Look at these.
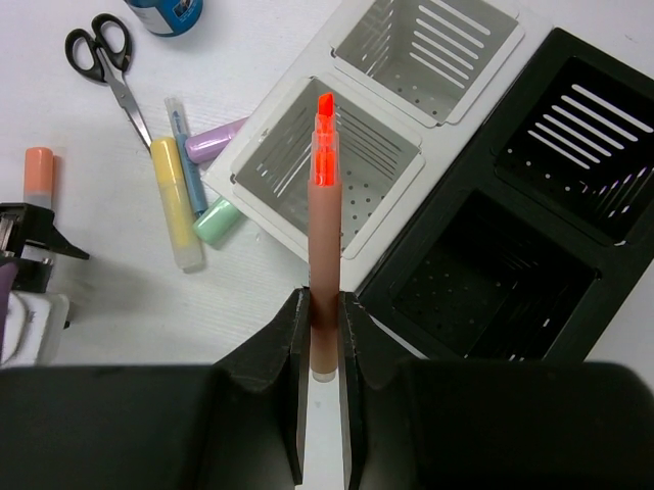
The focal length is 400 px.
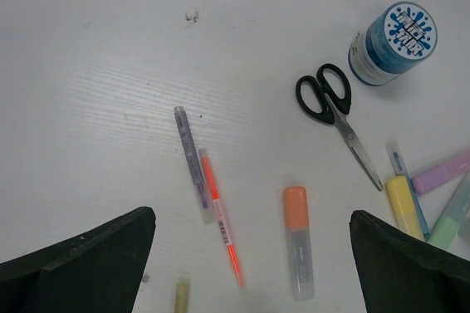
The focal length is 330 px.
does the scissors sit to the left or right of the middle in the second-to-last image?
Left.
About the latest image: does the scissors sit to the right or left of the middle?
Right.
